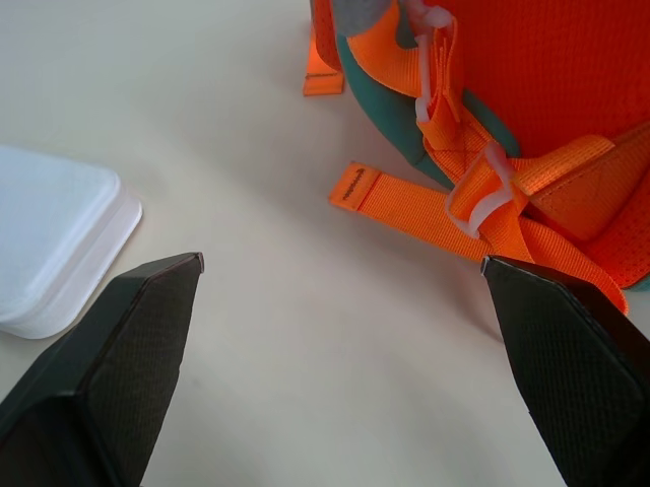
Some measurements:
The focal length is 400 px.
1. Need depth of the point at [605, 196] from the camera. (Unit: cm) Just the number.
11.7
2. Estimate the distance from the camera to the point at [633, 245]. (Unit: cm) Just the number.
12.1
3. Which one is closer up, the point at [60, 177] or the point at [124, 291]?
point at [124, 291]
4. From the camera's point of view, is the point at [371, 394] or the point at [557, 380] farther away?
point at [371, 394]
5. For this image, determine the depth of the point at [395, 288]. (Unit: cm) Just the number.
16.3
